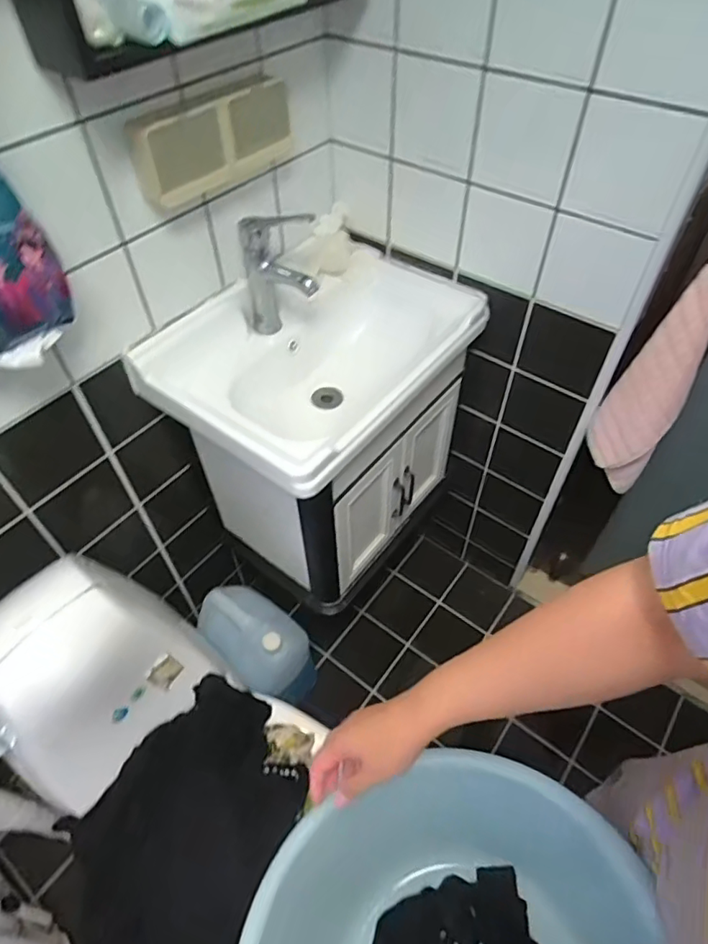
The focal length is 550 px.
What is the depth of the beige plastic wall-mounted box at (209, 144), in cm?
76.8
